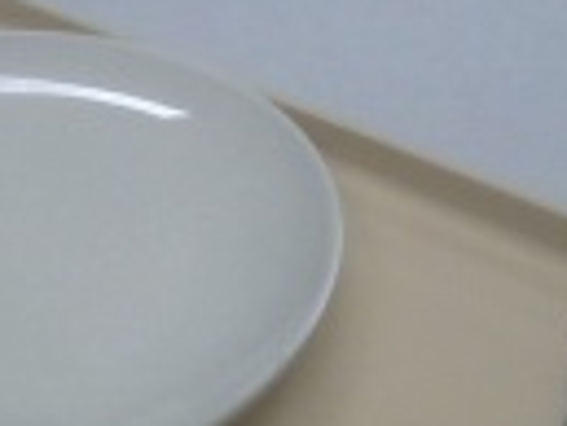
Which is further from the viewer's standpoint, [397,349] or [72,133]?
[72,133]

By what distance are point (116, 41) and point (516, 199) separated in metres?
0.14

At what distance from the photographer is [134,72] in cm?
32.5

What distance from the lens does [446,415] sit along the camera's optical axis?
224 millimetres

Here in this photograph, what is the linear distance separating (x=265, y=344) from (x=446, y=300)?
0.05 metres

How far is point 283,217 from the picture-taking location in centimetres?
27.4

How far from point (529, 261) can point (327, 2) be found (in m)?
0.16

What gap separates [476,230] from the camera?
0.28 metres

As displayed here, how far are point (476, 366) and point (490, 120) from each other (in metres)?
0.11

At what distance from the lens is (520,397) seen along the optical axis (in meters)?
0.23

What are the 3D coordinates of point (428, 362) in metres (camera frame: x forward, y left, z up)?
(0.237, -0.035, -0.037)

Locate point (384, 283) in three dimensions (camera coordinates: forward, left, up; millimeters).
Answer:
(257, -26, -19)

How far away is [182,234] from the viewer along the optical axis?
0.27 m

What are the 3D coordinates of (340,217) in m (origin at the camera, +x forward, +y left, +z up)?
(0.259, -0.014, -0.002)

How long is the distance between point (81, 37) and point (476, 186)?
142mm

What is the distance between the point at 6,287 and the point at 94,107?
8.9 centimetres

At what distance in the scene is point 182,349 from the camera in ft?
0.77

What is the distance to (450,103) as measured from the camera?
0.33 metres

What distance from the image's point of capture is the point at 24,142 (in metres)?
0.30
